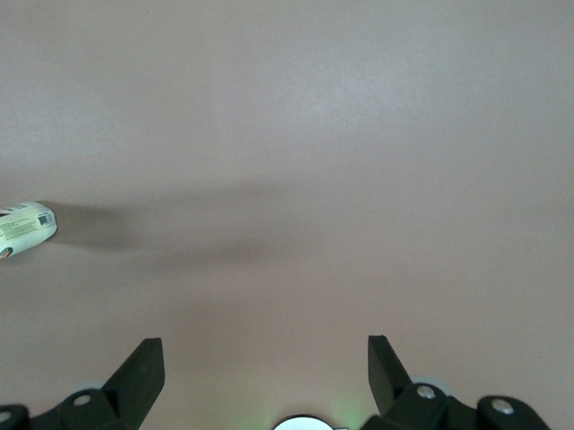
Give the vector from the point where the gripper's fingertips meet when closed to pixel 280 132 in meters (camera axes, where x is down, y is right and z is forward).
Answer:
(-0.198, -0.004, 0.404)

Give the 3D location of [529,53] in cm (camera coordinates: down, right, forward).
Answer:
(-25.6, 37.7, 53.9)

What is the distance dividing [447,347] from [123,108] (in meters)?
0.717

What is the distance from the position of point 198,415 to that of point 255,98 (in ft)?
2.028

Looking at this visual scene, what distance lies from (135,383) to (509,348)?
2.432 feet

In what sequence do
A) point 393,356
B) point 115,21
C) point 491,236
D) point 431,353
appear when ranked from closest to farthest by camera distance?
point 393,356, point 115,21, point 491,236, point 431,353

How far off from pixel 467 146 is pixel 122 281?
2.118 feet

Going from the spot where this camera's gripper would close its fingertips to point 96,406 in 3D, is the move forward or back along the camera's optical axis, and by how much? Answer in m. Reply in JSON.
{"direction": "back", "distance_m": 0.064}

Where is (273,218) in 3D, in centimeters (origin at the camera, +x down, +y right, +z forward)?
(0.3, -2.6, 60.0)

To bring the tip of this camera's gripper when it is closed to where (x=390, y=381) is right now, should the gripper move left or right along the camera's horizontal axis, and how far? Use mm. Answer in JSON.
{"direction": "right", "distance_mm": 45}

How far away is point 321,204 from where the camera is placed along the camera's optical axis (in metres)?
0.594

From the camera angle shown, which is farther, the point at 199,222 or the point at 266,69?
the point at 199,222

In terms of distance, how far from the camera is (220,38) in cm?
53.7

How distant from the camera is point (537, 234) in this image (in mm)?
604

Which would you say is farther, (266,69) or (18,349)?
(18,349)

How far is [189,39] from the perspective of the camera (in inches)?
21.14

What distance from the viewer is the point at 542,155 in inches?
22.58

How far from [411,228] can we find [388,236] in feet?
0.134

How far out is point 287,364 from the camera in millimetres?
665

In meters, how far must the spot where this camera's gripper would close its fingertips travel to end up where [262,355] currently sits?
0.539

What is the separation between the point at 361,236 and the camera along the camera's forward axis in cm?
60.7

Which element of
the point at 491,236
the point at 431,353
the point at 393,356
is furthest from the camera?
the point at 431,353

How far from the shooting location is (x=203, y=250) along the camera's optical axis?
61.3 centimetres

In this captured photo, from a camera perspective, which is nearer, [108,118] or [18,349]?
[108,118]

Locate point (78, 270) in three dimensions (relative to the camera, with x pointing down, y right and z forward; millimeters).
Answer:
(99, -381, 622)

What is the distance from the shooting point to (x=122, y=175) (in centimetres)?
58.4

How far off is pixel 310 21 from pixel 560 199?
513 mm
